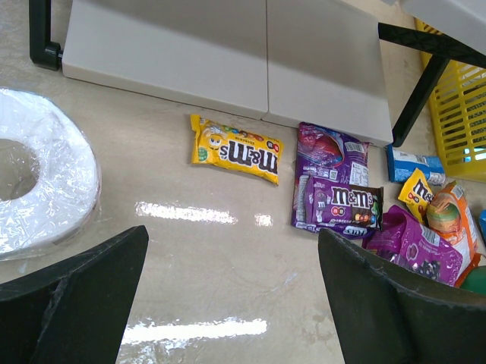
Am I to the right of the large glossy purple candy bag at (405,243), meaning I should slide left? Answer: No
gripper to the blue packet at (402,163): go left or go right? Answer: Right
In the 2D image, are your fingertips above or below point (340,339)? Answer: Above
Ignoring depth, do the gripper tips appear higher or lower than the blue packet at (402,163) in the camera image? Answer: Lower
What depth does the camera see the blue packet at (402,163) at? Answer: 48.4 cm
